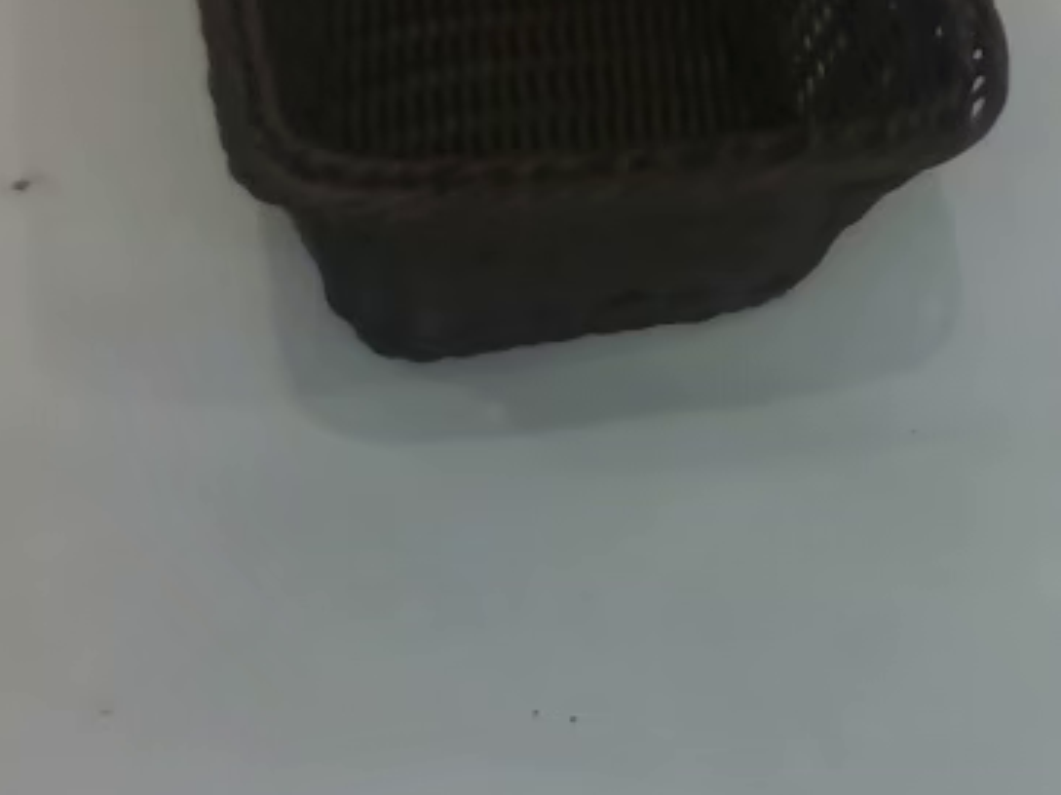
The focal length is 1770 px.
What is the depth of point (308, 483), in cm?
48.5
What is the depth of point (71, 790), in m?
0.438
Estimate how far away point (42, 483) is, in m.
0.480
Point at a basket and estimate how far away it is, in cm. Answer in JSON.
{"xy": [586, 51], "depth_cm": 55.7}
